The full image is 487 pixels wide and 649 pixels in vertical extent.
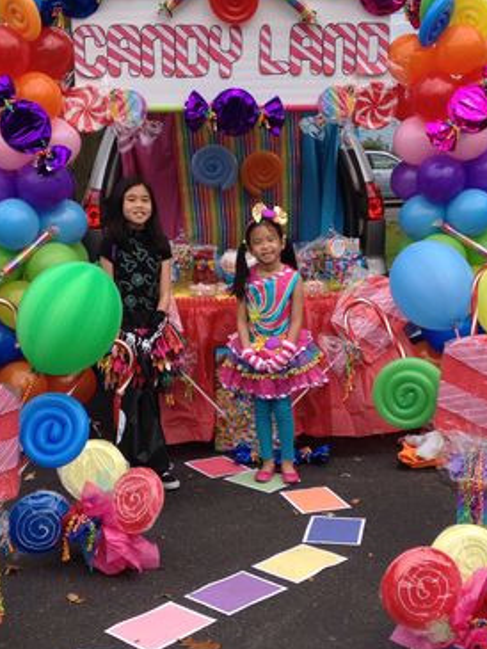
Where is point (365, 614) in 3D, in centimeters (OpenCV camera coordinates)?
(47, 111, 360)

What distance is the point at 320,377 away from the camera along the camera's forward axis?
203 inches

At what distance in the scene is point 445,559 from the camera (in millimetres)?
2869

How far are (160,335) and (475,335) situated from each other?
87.4 inches

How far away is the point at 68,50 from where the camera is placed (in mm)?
5411

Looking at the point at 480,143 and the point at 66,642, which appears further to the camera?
the point at 480,143

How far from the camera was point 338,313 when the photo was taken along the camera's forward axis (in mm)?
4802

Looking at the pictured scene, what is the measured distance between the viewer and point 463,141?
524 centimetres

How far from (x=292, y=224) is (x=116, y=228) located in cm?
196

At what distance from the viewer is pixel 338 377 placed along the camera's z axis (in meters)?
5.63

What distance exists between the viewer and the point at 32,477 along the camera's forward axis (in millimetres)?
5308

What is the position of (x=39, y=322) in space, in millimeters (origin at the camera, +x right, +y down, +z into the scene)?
(-681, -5, 3199)

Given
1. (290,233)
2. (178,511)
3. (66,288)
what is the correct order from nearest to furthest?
(66,288), (178,511), (290,233)

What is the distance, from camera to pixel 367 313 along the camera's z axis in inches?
203

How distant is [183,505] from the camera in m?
4.85

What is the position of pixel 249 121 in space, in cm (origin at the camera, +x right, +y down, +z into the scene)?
(4, -115, 549)

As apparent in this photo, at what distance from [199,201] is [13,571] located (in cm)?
328

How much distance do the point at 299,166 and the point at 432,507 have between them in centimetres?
284

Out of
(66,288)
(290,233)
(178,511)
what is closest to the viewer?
(66,288)

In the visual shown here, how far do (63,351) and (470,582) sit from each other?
60.4 inches

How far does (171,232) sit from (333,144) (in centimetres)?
126

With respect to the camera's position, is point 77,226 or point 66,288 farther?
point 77,226

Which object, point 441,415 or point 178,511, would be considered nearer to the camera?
point 441,415
